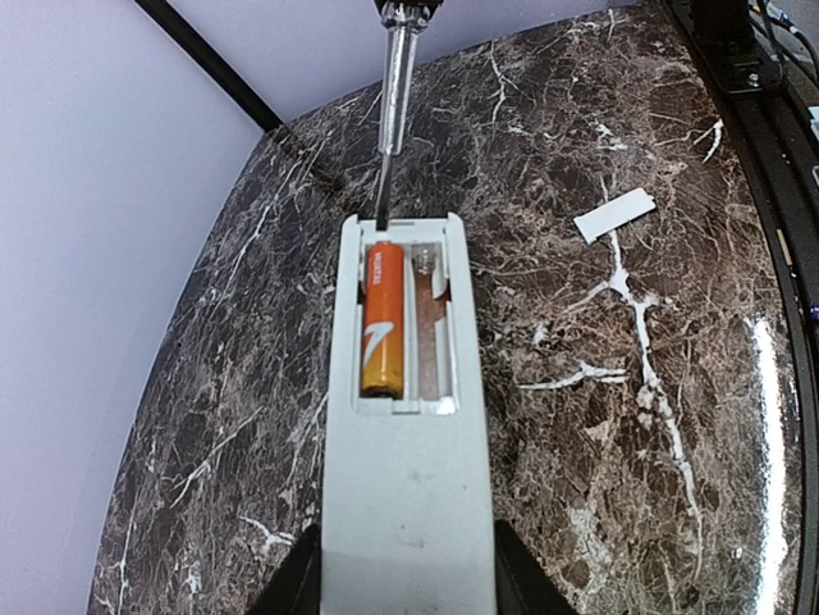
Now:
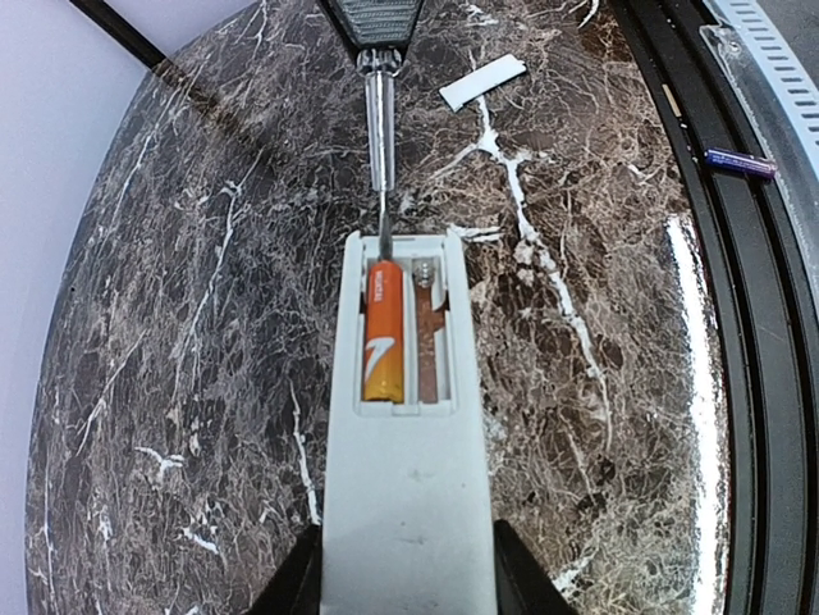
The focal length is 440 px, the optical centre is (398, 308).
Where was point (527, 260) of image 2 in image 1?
[648, 405]
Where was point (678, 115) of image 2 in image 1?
[789, 264]
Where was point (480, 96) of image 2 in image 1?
[612, 231]
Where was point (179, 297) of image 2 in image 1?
[301, 384]
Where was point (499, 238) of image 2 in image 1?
[624, 381]
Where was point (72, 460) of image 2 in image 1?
[164, 510]
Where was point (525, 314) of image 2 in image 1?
[641, 455]
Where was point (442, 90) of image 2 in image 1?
[576, 219]
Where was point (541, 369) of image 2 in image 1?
[649, 506]
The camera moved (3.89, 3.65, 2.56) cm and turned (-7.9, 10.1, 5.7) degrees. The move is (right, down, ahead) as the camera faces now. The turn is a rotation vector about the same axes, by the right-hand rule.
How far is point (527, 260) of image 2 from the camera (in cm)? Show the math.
Match in image 1: (648, 405)
Lens distortion: too large to triangulate
Depth by eye ≈ 22.7 cm
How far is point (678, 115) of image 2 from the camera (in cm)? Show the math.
Match in image 1: (789, 264)
Lens distortion: too large to triangulate
Depth by eye ≈ 21.4 cm
